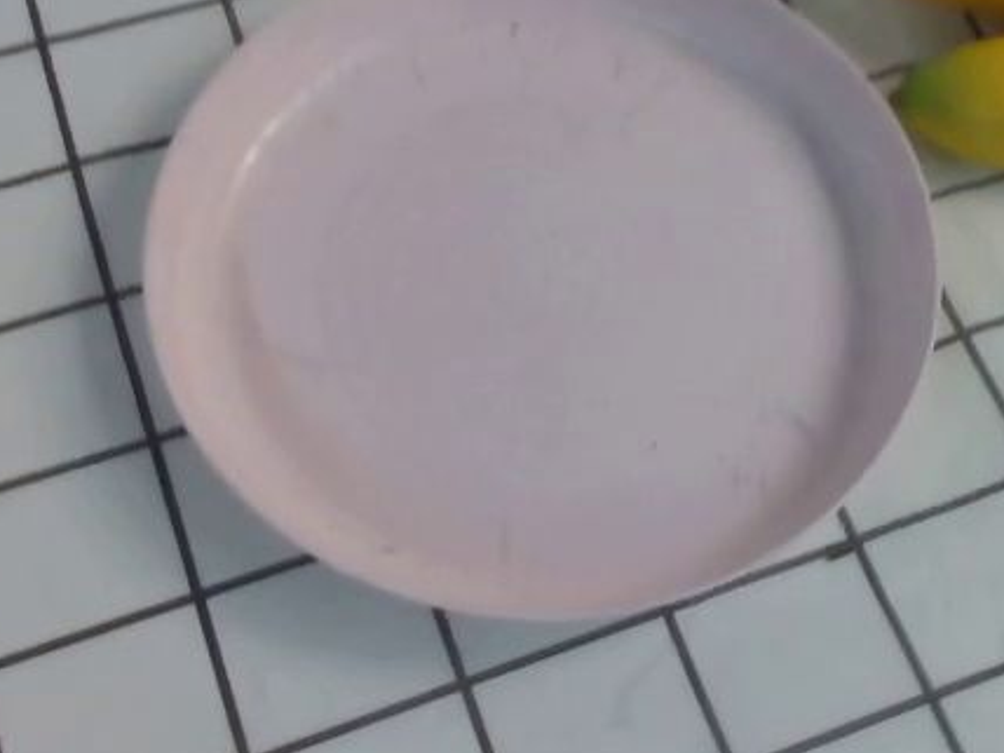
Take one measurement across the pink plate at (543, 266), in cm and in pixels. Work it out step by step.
Real size ≈ 18.8 cm
Opposite edges: (152, 225), (931, 329)
Size in pixels = √((931 − 152)² + (329 − 225)²) = 786 px
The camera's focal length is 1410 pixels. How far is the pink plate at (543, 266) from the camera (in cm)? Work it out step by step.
Depth = focal length × real size ÷ size in pixels = 1410 × 18.8 ÷ 786 = 33.7 cm
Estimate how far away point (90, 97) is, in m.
0.379
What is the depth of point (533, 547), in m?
0.328
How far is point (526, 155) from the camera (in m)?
0.373
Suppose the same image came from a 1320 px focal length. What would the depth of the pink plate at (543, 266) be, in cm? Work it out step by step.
Depth = focal length × real size ÷ size in pixels = 1320 × 18.8 ÷ 786 = 31.6 cm
